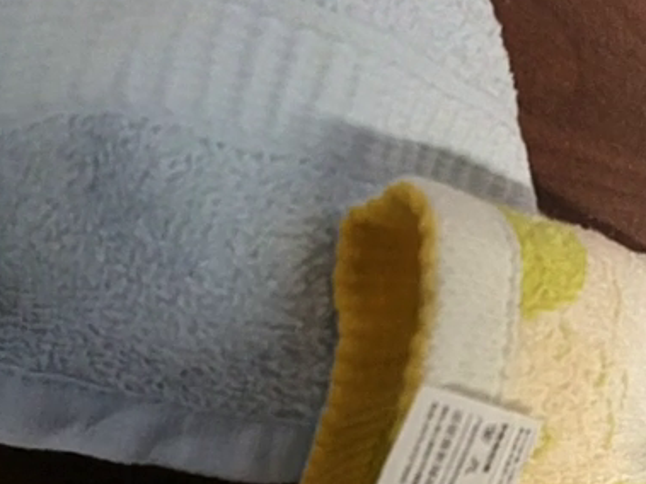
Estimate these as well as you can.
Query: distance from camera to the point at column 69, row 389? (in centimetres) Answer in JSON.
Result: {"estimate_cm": 8.9}
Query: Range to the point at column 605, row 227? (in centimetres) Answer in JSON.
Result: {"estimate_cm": 15.8}
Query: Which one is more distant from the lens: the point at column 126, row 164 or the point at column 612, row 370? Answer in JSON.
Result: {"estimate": "point at column 612, row 370"}
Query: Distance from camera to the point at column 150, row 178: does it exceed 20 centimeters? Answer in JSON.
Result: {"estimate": false}
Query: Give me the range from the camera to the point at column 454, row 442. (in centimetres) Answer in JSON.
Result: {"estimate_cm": 8.1}
